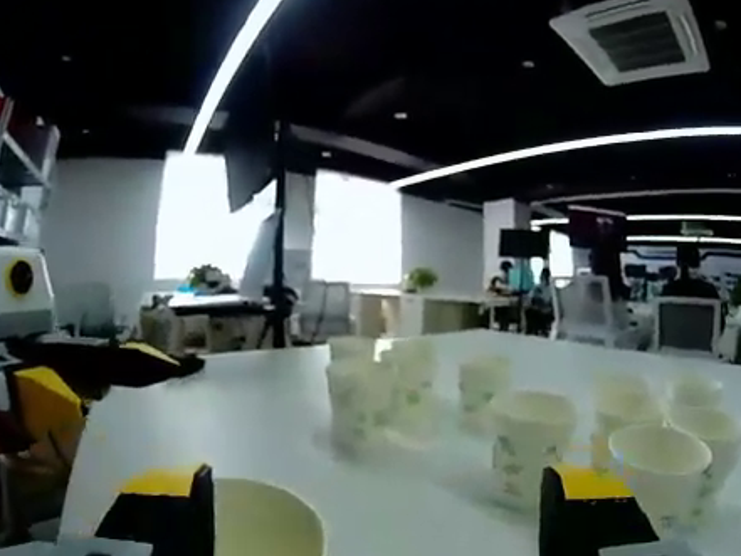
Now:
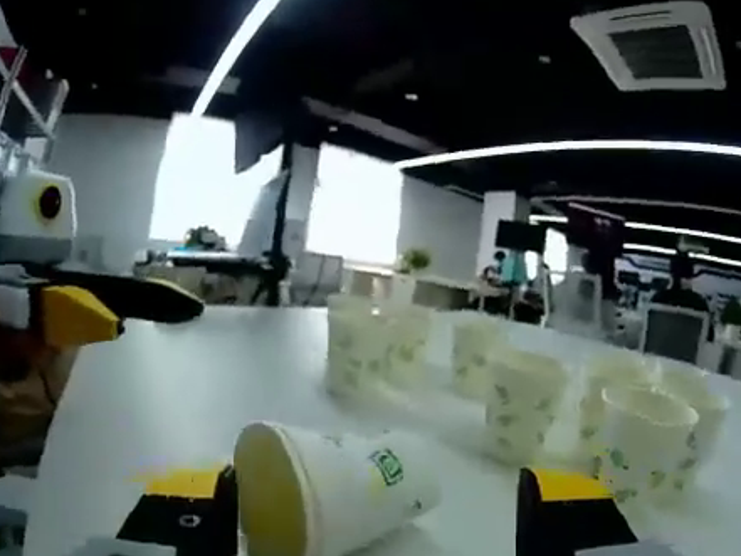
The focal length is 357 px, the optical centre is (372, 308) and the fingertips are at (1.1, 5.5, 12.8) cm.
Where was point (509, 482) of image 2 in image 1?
[520, 528]
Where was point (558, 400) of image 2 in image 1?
[566, 443]
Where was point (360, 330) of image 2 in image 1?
[363, 380]
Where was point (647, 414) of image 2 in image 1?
[657, 466]
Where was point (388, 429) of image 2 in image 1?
[398, 482]
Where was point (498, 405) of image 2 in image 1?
[504, 455]
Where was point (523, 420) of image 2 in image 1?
[531, 467]
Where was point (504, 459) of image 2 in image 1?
[515, 506]
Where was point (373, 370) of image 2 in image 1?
[379, 421]
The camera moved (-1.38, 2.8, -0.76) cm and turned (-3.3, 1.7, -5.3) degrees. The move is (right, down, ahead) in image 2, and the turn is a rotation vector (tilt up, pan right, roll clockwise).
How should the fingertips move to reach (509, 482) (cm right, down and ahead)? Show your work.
Match in image 1: (520, 528)
Lens distortion: too large to triangulate
Estimated depth ~ 22.2 cm
Right of the camera ~ 10.0 cm
Down from the camera ~ 12.6 cm
Offset = (right, down, depth) - fingertips = (10.0, 12.6, 22.2) - (1.1, 5.5, 12.8) = (8.9, 7.1, 9.4) cm
If I closed now, would that point be between the fingertips? no
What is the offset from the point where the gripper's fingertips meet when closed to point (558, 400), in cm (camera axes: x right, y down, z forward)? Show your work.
Match in image 1: (566, 443)
Lens distortion: too large to triangulate
Estimated depth ~ 23.2 cm
Right of the camera ~ 13.8 cm
Down from the camera ~ 6.8 cm
Offset = (right, down, depth) - fingertips = (13.8, 6.8, 23.2) - (1.1, 5.5, 12.8) = (12.7, 1.3, 10.4) cm
If I closed now, would that point be between the fingertips? no
